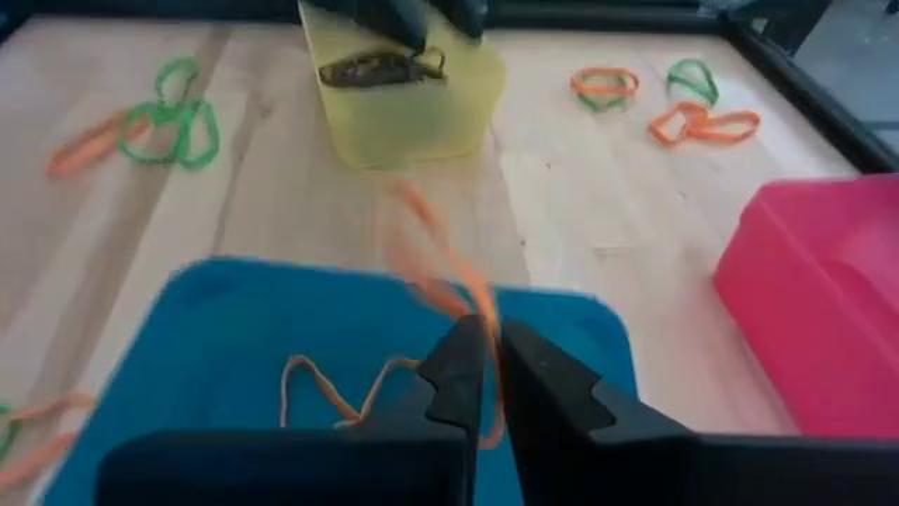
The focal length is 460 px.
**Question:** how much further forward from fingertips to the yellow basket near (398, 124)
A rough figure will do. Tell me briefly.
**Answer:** Around 0.22 m forward.

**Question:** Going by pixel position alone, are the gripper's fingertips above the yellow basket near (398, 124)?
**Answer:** No.

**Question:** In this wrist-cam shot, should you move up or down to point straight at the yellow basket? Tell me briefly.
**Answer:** Camera frame says up.

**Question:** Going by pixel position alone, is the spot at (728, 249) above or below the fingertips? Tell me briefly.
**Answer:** The spot at (728, 249) appears above the fingertips in the picture.

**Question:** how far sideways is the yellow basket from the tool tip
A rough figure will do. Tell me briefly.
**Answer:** For the yellow basket: 0.05 m to the left.

